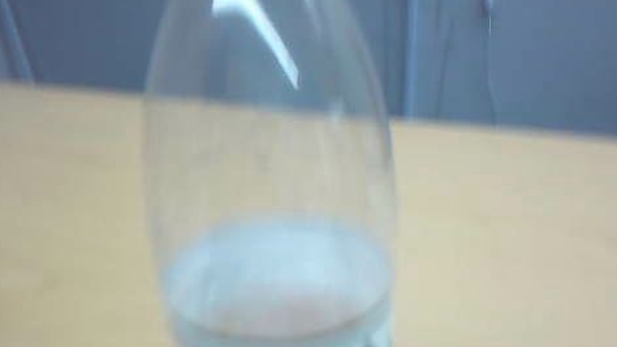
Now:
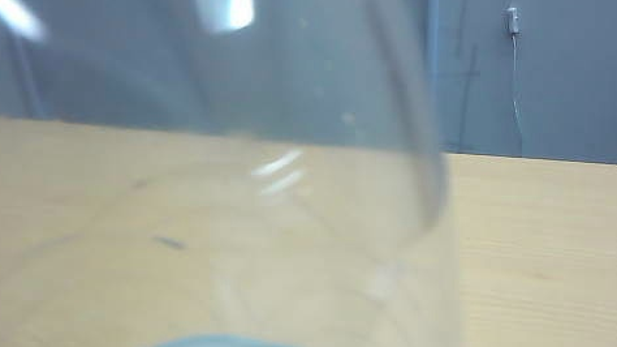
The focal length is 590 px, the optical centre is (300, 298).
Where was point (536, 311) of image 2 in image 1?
[479, 246]
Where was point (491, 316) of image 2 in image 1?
[445, 249]
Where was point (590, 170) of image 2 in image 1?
[535, 139]
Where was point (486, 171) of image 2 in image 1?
[450, 140]
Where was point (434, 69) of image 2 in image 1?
[413, 44]
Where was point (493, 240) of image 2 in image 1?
[451, 195]
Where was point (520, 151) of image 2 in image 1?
[492, 125]
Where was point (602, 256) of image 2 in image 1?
[534, 206]
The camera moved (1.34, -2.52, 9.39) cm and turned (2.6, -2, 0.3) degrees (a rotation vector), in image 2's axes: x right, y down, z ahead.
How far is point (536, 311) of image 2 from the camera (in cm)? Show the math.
Match in image 1: (479, 246)
Lens distortion: small
With the camera's turn undone = (479, 246) rotated by (-2.6, 2, -0.3) degrees = (501, 271)
Parallax in y = 271 - 311 = -40 px
Pixels from centre = 271 - 298 = -27 px
Depth = (focal length * move down - pixels from centre * move ahead) / parallax = (590 * (-2.52) - (-27) * 9.39) / (-40) = (-1486.8 - (-253.53)) / (-40) = -1233.27 / (-40) = 30.8 cm
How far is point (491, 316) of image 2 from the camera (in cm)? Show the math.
Match in image 1: (445, 249)
Lens distortion: small
With the camera's turn undone = (445, 249) rotated by (-2.6, 2, -0.3) degrees = (466, 275)
Parallax in y = 275 - 316 = -41 px
Pixels from centre = 275 - 298 = -23 px
Depth = (focal length * move down - pixels from centre * move ahead) / parallax = (590 * (-2.52) - (-23) * 9.39) / (-41) = (-1486.8 - (-215.97)) / (-41) = -1270.83 / (-41) = 31.0 cm
